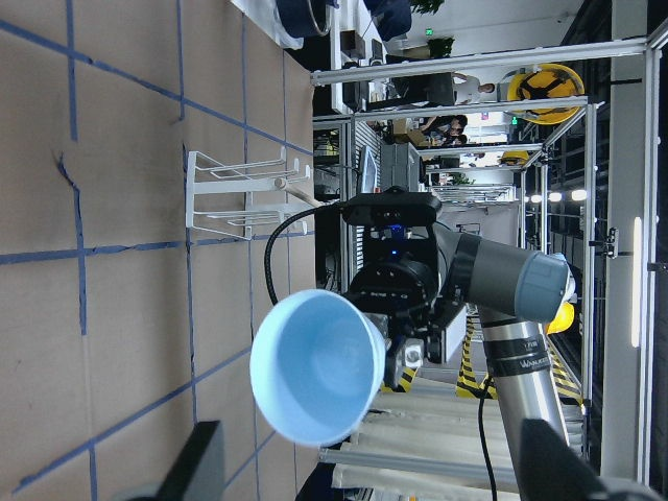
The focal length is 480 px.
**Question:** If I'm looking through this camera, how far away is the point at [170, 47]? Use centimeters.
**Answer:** Approximately 77.3 cm

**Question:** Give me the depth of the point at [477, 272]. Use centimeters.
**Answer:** Approximately 50.0 cm

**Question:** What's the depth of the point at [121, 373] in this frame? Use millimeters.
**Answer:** Approximately 665 mm

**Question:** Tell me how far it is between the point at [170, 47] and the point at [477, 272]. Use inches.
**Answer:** Approximately 23.8 in

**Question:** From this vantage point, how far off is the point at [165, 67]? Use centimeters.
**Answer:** Approximately 76.0 cm

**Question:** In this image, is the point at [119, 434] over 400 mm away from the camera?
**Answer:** Yes

